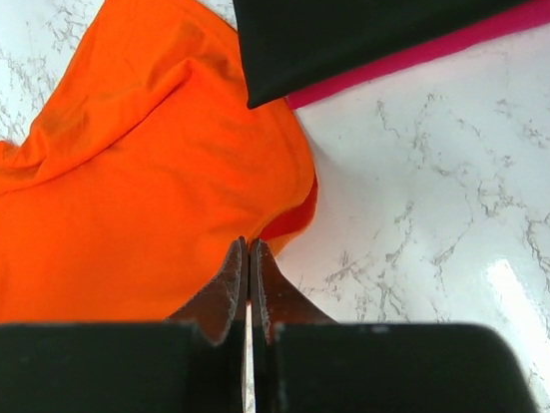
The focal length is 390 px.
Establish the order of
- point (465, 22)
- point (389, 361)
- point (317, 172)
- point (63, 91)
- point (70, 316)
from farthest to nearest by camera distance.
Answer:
point (63, 91) → point (70, 316) → point (317, 172) → point (465, 22) → point (389, 361)

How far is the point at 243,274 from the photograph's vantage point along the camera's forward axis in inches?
4.31

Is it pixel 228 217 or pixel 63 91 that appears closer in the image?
pixel 228 217

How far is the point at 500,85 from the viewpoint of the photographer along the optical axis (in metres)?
0.232

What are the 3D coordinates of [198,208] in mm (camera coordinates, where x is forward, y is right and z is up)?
(308, -61, -2)

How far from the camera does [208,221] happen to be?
30.2cm

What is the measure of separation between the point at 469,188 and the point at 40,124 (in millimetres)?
390

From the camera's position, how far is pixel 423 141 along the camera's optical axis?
0.248 metres

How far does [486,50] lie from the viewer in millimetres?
237

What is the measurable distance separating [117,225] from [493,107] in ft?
0.990

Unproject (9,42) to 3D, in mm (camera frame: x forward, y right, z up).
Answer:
(455, -327, 202)

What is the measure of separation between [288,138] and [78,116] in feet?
0.762

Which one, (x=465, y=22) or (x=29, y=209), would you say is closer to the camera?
(x=465, y=22)

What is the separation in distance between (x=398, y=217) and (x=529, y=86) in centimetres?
10.4

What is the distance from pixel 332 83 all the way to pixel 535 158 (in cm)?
12.6

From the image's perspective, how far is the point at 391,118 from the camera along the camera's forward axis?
257 mm

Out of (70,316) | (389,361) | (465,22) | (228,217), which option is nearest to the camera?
(389,361)

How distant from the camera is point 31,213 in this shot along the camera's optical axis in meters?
0.400

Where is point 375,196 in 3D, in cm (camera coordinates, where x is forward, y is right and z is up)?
(25.7, 6.5, 0.7)

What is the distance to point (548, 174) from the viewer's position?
0.220 metres

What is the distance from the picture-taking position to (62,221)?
377 mm

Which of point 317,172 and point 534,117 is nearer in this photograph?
point 534,117

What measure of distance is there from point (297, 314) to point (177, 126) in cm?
27.4
